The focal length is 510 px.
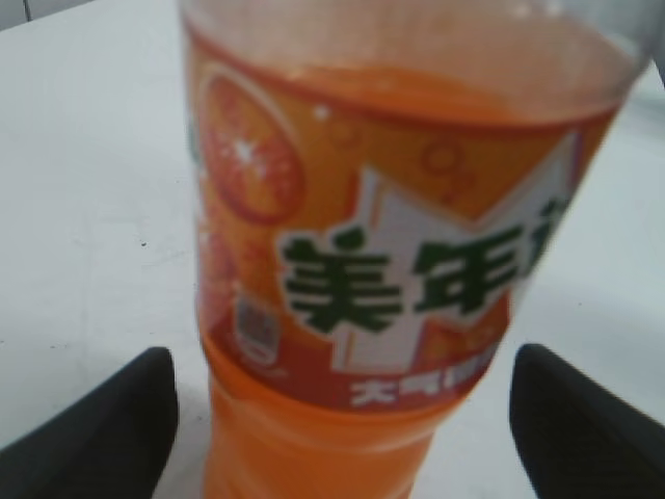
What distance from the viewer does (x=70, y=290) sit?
0.711 ft

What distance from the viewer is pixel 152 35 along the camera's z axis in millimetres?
425

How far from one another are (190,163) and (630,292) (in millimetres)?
244

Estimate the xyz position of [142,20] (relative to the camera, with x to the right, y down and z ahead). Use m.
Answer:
(-0.164, -0.184, 0.446)

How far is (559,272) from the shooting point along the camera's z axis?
0.879ft

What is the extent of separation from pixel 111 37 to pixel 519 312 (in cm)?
37.0

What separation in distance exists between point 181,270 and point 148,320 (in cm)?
3.0

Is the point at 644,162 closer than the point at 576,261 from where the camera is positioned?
No

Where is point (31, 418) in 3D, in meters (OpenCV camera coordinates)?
(-0.102, 0.063, 0.174)

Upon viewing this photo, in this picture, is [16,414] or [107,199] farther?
[107,199]

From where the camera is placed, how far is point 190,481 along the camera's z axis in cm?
16.6

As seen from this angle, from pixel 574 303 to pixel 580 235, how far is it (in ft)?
0.197

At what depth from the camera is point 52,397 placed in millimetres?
180

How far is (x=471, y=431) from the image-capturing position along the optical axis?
0.627 ft

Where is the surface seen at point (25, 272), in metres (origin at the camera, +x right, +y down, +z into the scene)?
(-0.131, 0.017, 0.221)

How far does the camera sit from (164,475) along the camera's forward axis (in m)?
0.166

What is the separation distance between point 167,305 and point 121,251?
1.63 inches

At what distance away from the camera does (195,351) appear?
0.202m

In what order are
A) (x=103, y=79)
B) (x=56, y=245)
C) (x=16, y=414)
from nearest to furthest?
1. (x=16, y=414)
2. (x=56, y=245)
3. (x=103, y=79)

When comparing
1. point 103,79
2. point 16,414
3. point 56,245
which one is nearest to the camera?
point 16,414

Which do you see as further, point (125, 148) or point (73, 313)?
point (125, 148)

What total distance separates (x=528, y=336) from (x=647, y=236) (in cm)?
13.1

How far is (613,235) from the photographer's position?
0.302 metres
